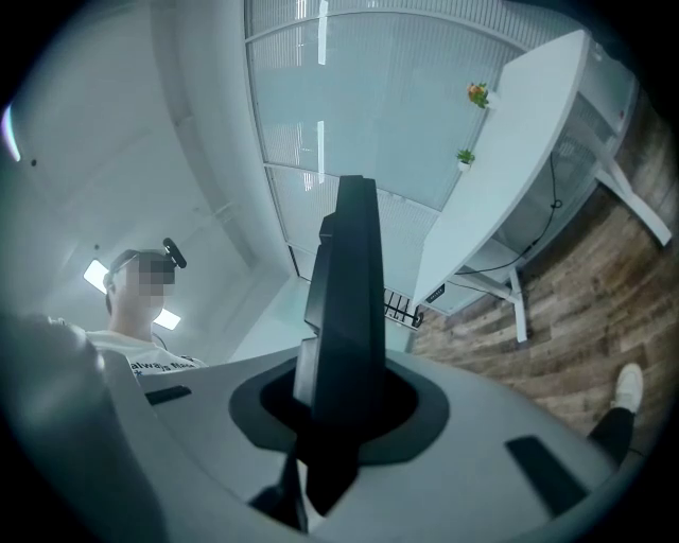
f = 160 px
hey which is further back, point [399, 124] or point [394, 181]
Point [394, 181].
hey which is further back, point [377, 169] or point [340, 132]
Point [377, 169].
In three-dimensional space, how far apart are point [394, 181] and point [349, 156] (inches)?
6.8 inches.
Tell me how far into the scene point [408, 173] sits, measured from the camera. I need it in inches.
17.8 inches.
Need depth of point [349, 156] from the camera. I need it in inches.
18.3 inches.
Can you estimate how far point [408, 173] is from point [429, 208] (inches)?
5.6 inches.
How far away from the viewer does point [429, 208] sit (inches)?
19.8 inches.
